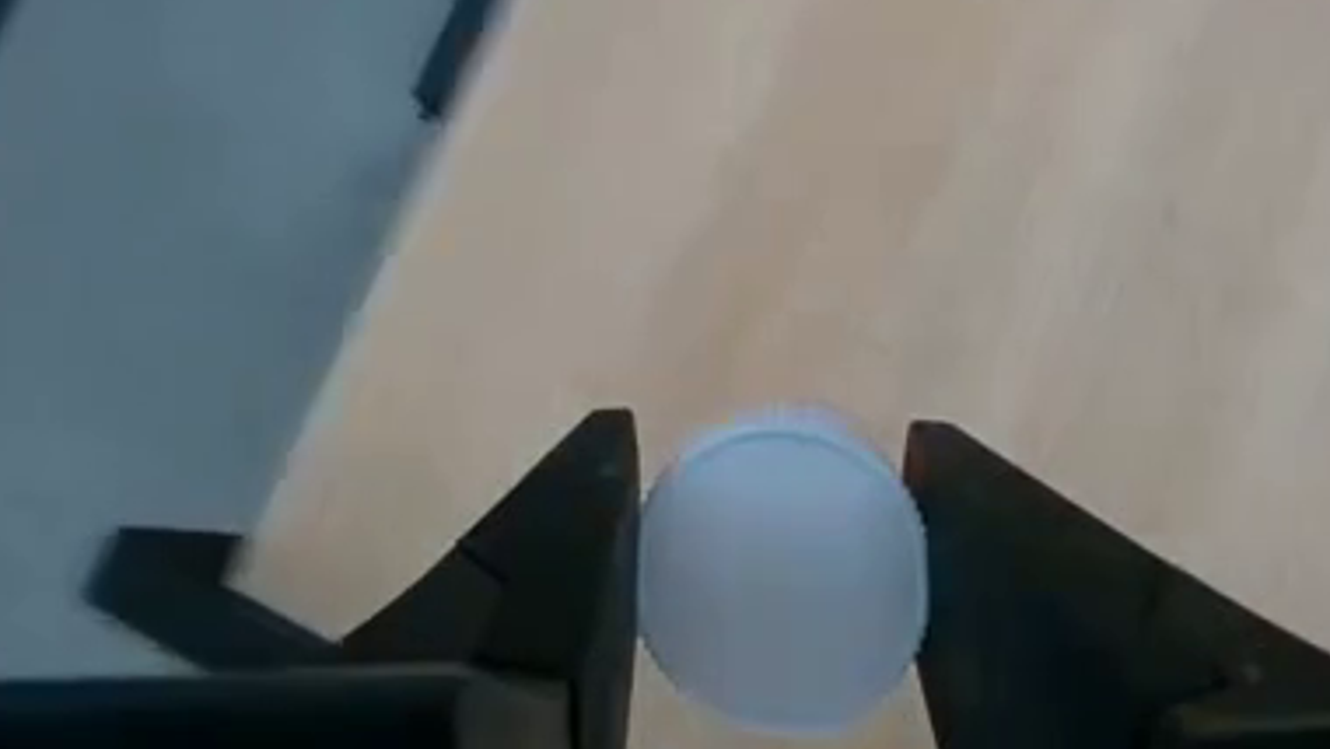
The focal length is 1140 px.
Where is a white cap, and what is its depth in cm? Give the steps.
Position in the image: (785, 544)
Edge pixels: (782, 411), (782, 733)
Apparent span = 733 - 411 = 322 px
Actual span ≈ 2.6 cm
Distance from the camera = focal length · actual span / apparent span = 1140 · 2.6 / 322 = 9.2 cm
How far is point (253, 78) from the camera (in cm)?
128.9
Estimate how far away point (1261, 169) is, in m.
0.165
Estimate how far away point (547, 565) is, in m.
0.074
